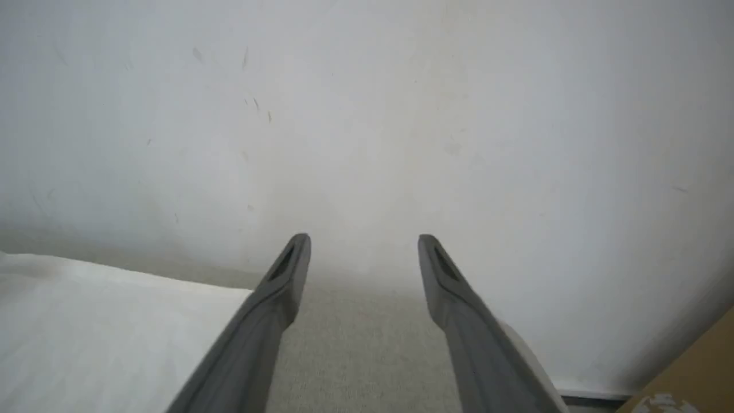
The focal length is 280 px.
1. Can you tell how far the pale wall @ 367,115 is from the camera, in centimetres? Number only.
38.2
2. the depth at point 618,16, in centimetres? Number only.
32.1
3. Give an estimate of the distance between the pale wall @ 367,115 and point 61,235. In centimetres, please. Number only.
59.6
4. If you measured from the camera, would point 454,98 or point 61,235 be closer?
point 454,98
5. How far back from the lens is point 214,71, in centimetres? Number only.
36.1
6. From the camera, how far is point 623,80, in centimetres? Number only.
35.3
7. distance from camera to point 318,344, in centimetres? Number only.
29.7
